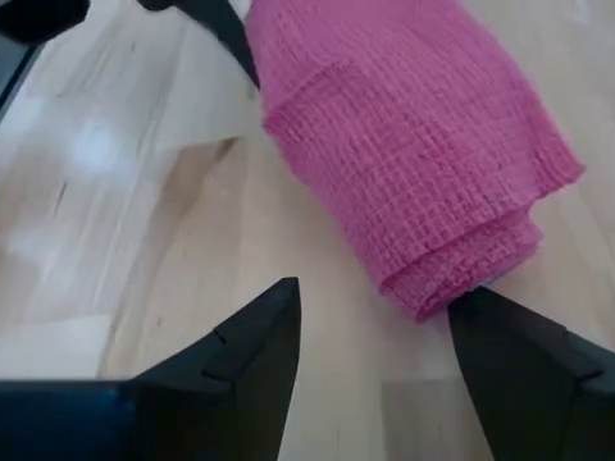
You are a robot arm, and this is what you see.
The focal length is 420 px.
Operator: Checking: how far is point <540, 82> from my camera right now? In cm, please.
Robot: From where the picture was taken, point <540, 82> is about 14.8 centimeters away.
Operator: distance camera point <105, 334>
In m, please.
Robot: Looking through the camera, point <105, 334> is about 0.143 meters away.
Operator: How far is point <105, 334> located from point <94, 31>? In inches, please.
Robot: The distance of point <105, 334> from point <94, 31> is about 8.4 inches.
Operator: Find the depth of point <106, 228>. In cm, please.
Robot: From where the picture was taken, point <106, 228> is about 17.0 centimeters away.
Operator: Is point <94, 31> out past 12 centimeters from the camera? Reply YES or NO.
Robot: YES.
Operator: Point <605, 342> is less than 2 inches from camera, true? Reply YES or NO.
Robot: NO.
